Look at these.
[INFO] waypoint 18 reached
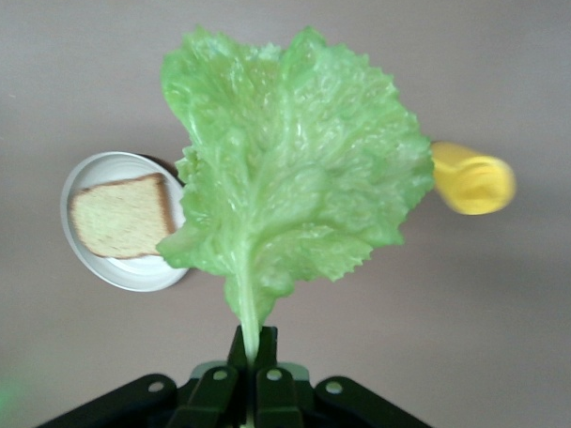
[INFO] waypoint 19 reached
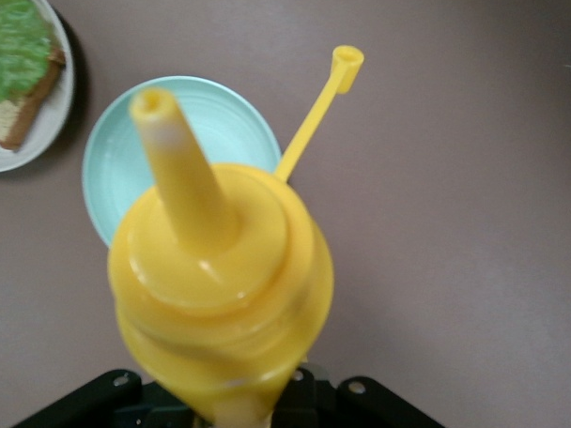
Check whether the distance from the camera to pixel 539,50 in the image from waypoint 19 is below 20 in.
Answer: yes
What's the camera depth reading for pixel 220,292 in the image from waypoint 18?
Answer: 20.5 in from the camera.
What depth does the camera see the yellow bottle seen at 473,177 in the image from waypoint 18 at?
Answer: Around 10.9 in.
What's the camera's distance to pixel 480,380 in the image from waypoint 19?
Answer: Estimated at 14.7 in.
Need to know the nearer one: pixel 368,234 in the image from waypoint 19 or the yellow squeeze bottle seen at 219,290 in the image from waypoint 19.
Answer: Should be the yellow squeeze bottle seen at 219,290 in the image from waypoint 19.
